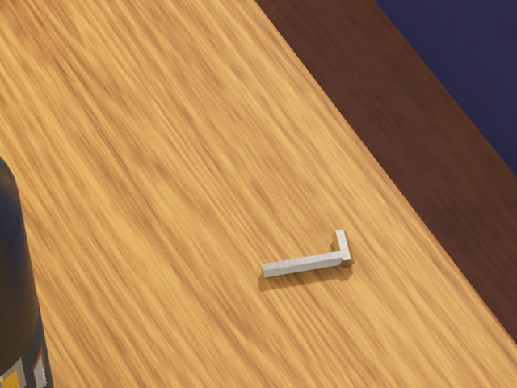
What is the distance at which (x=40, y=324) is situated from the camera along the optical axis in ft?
3.11

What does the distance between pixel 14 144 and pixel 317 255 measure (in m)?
0.19

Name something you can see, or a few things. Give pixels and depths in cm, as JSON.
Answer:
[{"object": "hex key", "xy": [314, 261], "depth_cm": 113.3}]

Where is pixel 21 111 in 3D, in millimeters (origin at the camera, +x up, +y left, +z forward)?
(47, 134, 1208)

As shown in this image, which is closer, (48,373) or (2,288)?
(2,288)

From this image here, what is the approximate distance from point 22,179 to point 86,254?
0.06 meters

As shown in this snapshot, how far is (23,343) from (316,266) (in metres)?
0.25

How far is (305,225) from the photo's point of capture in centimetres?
115.7

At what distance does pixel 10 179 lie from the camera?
34.70 inches

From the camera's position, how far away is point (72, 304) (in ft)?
3.70

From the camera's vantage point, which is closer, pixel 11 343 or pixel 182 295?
pixel 11 343

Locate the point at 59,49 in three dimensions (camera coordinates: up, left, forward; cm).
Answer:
(8.3, 11.5, 123.5)

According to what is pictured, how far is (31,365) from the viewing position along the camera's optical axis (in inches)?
37.08

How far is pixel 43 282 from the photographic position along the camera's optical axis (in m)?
1.14

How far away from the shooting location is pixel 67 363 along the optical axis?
3.630 ft

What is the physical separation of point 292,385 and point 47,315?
136mm

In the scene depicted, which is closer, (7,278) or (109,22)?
(7,278)

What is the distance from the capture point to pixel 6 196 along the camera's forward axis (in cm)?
87.1
